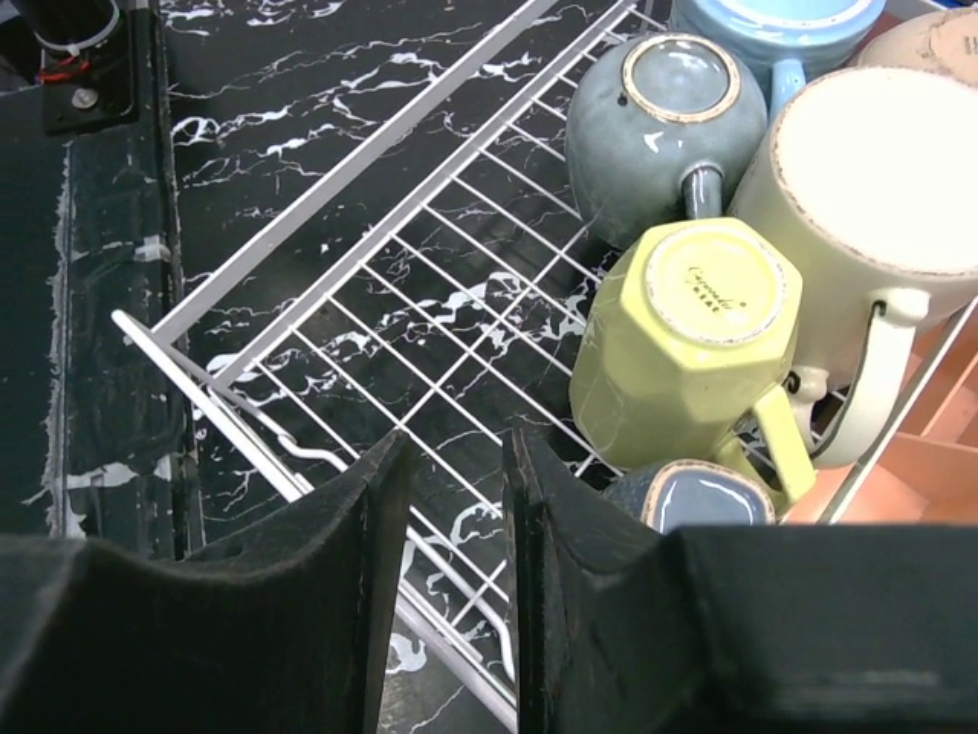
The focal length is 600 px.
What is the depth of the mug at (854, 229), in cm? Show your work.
Real size: about 15.4 cm
Edges: (854, 69), (854, 461)
Size in pixels = 461 - 69 = 392 px
Distance = focal length * real size / size in pixels = 600 * 15.4 / 392 = 23.6 cm
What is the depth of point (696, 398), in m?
0.208
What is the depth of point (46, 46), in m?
0.466
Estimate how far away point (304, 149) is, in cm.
43.5
